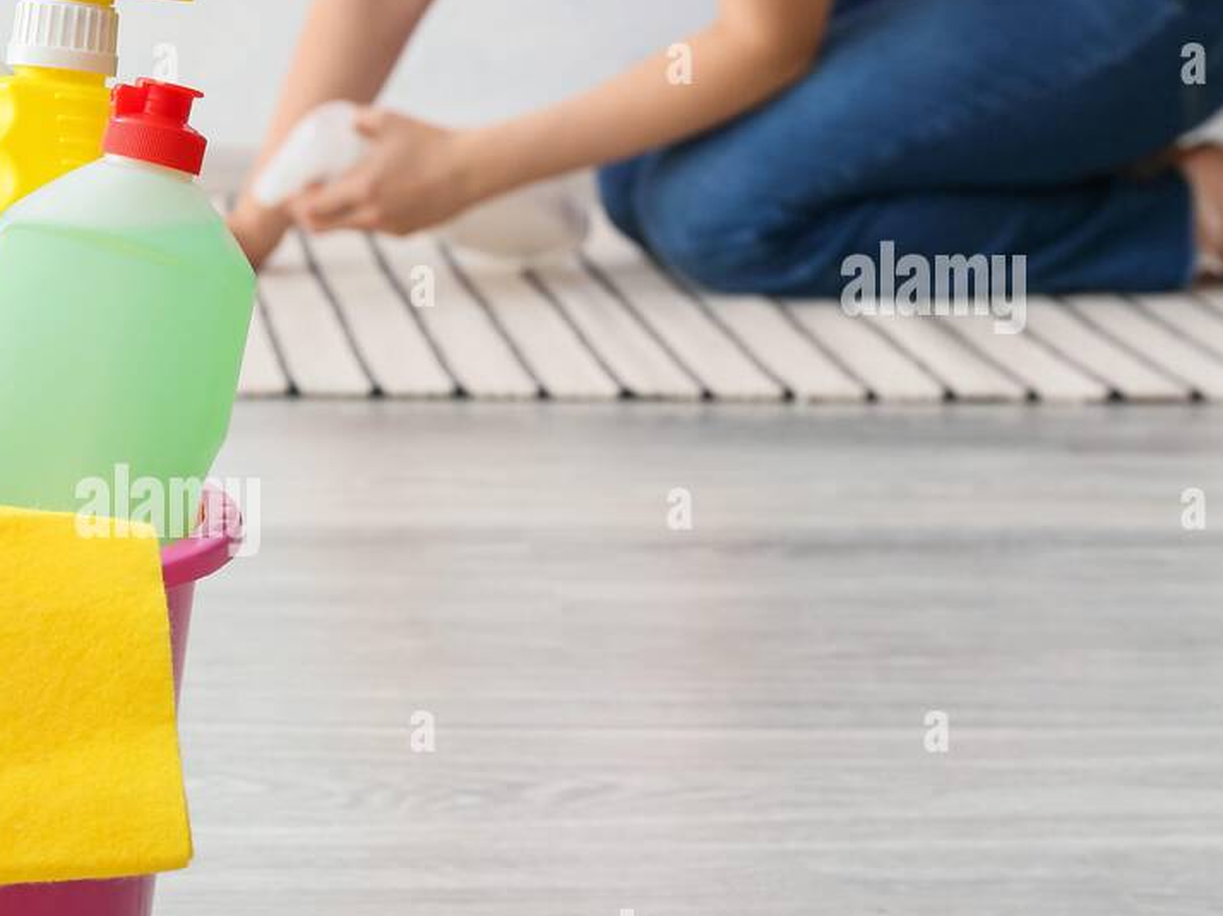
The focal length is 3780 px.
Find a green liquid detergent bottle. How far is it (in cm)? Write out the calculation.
Position in the image: (107, 334)
Edges: (53, 507), (177, 84)
Size in the image = √((177 - 53)² + (507 - 84)²) = 441 px
Physical size ≈ 16.4 cm
Depth = focal length · physical size / size in the image = 3780 · 16.4 / 441 = 140.6 cm
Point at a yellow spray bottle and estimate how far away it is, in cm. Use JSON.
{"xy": [21, 105], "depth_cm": 144.1}
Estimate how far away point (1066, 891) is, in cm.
175.7
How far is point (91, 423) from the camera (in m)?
1.404
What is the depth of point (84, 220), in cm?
139.2
